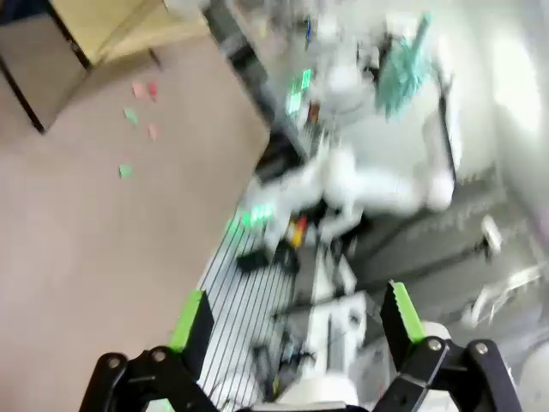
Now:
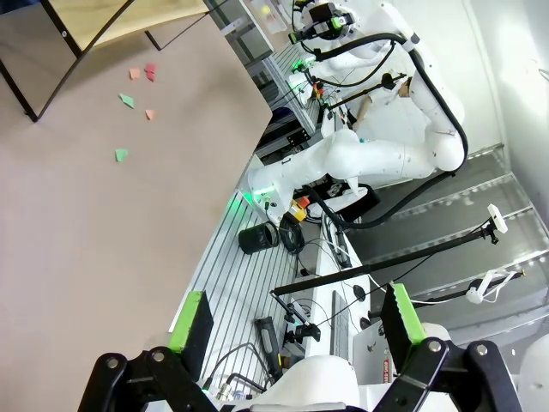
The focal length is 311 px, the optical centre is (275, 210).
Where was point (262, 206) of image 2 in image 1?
[259, 230]
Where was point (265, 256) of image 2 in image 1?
[261, 281]
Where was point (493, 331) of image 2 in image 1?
hidden
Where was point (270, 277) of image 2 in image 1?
[266, 303]
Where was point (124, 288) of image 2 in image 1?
[125, 305]
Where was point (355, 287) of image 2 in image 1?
[351, 312]
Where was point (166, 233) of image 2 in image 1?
[167, 251]
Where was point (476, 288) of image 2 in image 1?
[472, 309]
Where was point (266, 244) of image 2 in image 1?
[263, 266]
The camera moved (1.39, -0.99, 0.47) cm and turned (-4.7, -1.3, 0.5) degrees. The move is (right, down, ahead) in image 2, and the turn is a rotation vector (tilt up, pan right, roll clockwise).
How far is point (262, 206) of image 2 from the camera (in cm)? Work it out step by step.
Match in image 1: (259, 230)
Lens distortion: small
Corrected for the turn = (259, 230) rotated by (4.7, 1.3, -0.5) degrees = (266, 205)
Shift in x = 266 - 262 = 4 px, too small to triangulate
Depth ~ 107.5 cm
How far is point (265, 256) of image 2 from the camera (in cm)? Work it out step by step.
Match in image 1: (261, 281)
Lens distortion: small
Corrected for the turn = (261, 281) rotated by (4.7, 1.3, -0.5) degrees = (269, 255)
Shift in x = 269 - 265 = 4 px, too small to triangulate
Depth ~ 105.6 cm
